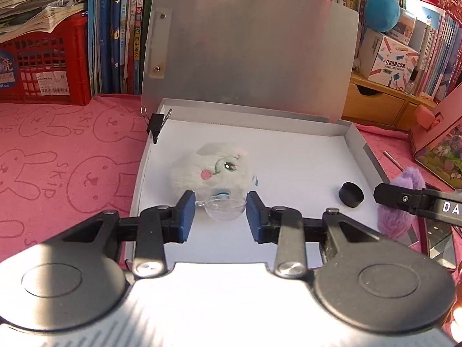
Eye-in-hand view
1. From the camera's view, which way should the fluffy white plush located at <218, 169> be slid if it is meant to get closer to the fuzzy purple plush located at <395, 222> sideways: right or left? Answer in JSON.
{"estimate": "right"}
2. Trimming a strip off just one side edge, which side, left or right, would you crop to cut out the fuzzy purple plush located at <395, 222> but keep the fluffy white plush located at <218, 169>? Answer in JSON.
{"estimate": "right"}
